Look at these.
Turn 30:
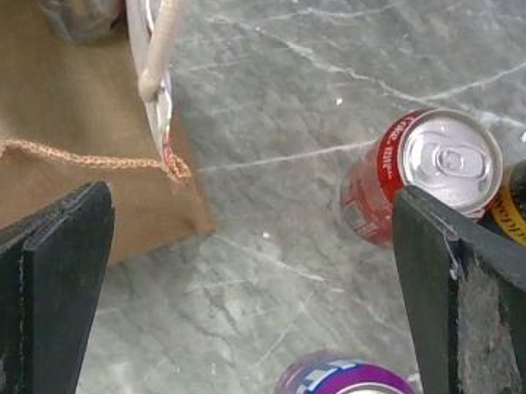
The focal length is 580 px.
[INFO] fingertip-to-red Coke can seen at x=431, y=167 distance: 15.5 cm
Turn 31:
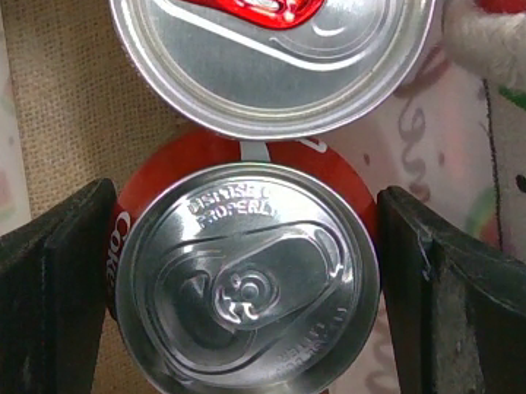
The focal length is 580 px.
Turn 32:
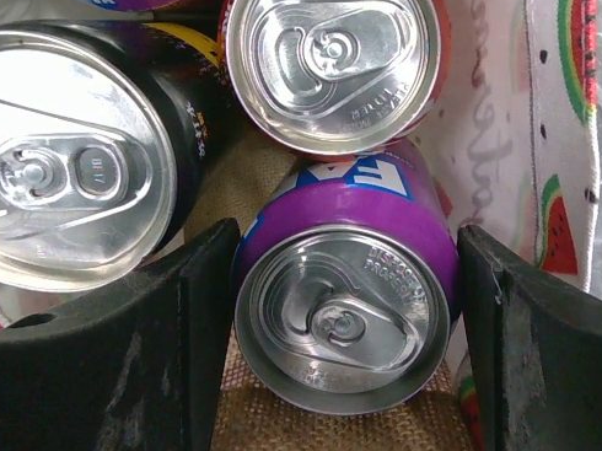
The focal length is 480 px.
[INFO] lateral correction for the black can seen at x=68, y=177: Left
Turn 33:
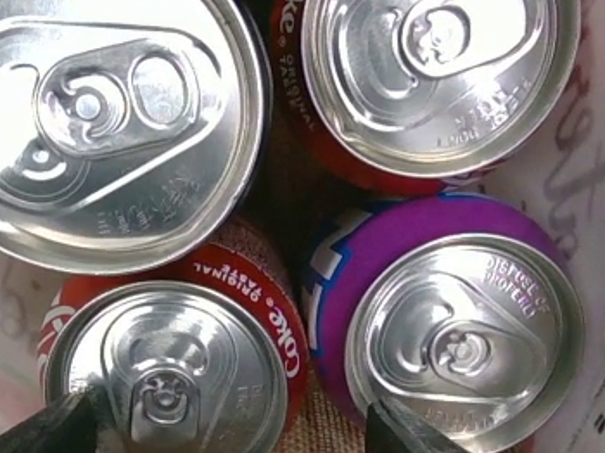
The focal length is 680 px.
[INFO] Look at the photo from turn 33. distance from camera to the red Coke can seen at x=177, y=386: 14.3 cm
